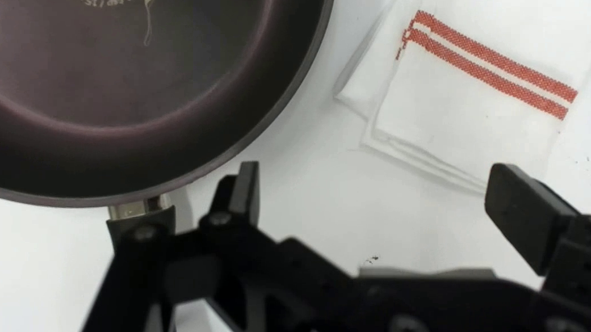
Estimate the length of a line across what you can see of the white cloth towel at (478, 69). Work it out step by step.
Real span ≈ 16.3 cm
Edges: (385, 14), (563, 119)
Span in pixels = √((563 − 385)² + (119 − 14)²) = 207 px
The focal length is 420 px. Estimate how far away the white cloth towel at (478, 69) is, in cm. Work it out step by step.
Depth = focal length × real span ÷ span in pixels = 420 × 16.3 ÷ 207 = 33.1 cm
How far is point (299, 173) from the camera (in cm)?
32.6
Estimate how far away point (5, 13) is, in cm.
29.1
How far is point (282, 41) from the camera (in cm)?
29.2
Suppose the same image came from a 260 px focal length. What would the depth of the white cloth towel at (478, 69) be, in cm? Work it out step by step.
Depth = focal length × real span ÷ span in pixels = 260 × 16.3 ÷ 207 = 20.5 cm
